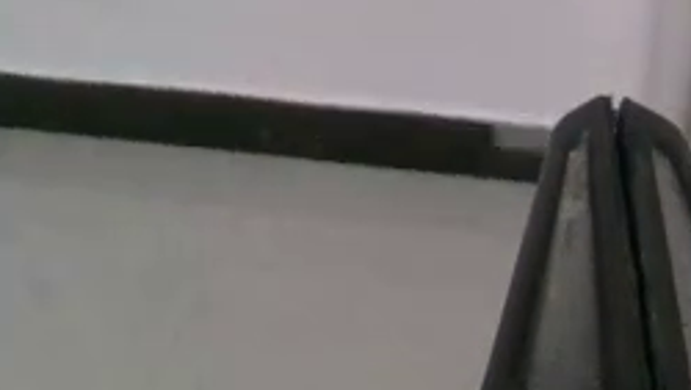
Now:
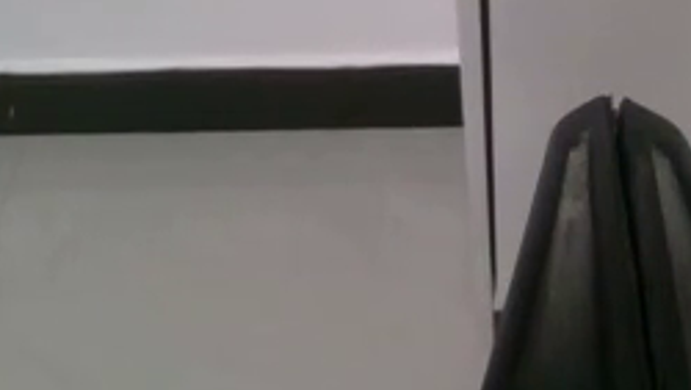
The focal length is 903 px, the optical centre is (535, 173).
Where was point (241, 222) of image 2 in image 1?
[440, 236]
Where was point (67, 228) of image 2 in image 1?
[304, 223]
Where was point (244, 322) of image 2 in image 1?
[438, 307]
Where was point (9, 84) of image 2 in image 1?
[279, 110]
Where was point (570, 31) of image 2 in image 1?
out of view
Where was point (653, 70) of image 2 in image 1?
out of view
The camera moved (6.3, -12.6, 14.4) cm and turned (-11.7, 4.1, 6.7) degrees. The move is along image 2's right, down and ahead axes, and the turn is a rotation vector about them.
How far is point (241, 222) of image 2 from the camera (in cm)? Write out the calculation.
In image 1: (440, 236)
Lens distortion: small
With the camera's turn undone = (440, 236) rotated by (11.7, -4.1, -6.7) degrees = (371, 66)
Disparity in y = 66 - 222 = -156 px
Pixels from centre = 66 - 173 = -107 px
Depth = (focal length × move down - pixels from centre × move ahead) / disparity = (903 × (-12.6) - (-107) × 14.4) / (-156) = (-11377.8 - (-1540.8)) / (-156) = -9837 / (-156) = 63.1 cm
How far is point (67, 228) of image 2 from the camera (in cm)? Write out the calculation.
In image 1: (304, 223)
Lens distortion: small
With the camera's turn undone = (304, 223) rotated by (11.7, -4.1, -6.7) degrees = (229, 68)
Disparity in x = 229 - 67 = 162 px
Pixels from centre = 229 - 535 = -306 px
Depth = (focal length × move right - pixels from centre × move ahead) / disparity = (903 × 6.3 - (-306) × 14.4) / 162 = (5688.9 - (-4406.4)) / 162 = 10095.3 / 162 = 62.3 cm
